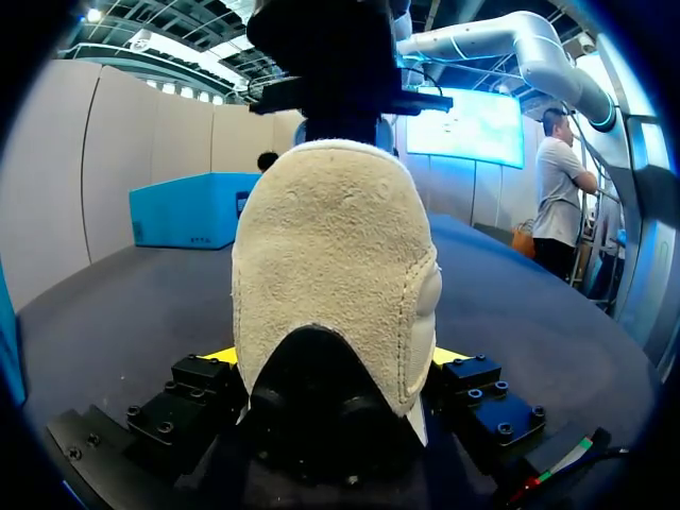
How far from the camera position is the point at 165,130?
131.6cm

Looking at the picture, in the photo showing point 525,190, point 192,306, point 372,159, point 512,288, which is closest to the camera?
point 372,159

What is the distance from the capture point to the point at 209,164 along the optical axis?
1.990 metres

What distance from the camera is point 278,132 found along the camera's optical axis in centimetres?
232.4

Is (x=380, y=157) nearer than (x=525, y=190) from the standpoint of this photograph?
Yes

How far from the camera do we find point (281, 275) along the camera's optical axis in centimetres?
6.1

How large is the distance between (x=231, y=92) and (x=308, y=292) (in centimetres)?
534.2

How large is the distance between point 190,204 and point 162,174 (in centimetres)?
185.8

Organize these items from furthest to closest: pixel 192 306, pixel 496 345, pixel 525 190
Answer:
pixel 525 190
pixel 192 306
pixel 496 345

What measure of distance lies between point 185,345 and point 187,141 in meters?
2.358

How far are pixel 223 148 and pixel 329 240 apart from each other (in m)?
2.638

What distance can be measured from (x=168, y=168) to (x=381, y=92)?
2256 mm

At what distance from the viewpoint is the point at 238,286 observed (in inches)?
2.60

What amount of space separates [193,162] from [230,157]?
44.2 centimetres

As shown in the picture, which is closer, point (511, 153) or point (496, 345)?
point (496, 345)

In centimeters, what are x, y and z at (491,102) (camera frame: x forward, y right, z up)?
(119.5, 128.8, 132.1)

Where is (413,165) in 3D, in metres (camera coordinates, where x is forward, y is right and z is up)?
(1.857, 0.699, 0.871)

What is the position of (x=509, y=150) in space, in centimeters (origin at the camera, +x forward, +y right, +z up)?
(126.7, 139.8, 89.3)

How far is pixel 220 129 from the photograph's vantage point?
1912mm

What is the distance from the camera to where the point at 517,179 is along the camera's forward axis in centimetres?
140.1

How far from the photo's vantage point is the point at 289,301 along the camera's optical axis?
6.0cm

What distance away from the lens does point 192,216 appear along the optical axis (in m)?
0.353
